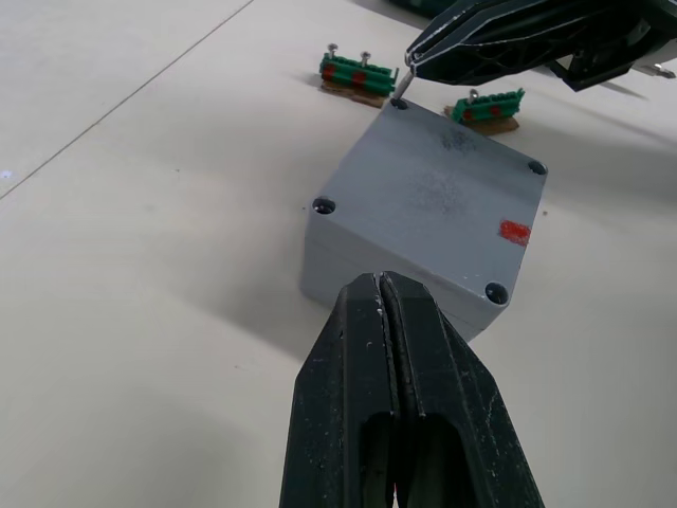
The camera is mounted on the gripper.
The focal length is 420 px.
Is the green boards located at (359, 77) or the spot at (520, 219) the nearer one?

spot at (520, 219)

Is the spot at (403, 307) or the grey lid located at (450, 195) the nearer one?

spot at (403, 307)

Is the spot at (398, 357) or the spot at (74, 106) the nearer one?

spot at (398, 357)

